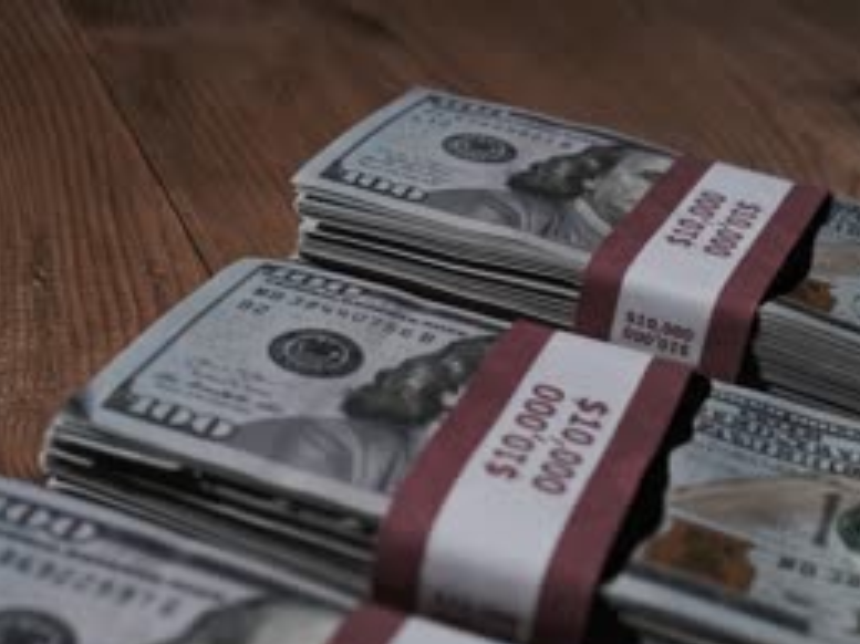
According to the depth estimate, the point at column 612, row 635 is 35.9 centimetres from the camera.
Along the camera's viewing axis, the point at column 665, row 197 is 43.7 centimetres out.
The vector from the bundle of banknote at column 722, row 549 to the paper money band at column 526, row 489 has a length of 2.9 centimetres.
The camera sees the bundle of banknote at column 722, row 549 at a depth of 36.6 centimetres.
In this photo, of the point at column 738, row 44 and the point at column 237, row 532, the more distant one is the point at column 738, row 44.
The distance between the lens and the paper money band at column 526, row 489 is 36.2 centimetres.
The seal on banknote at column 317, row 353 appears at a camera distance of 40.0 centimetres.
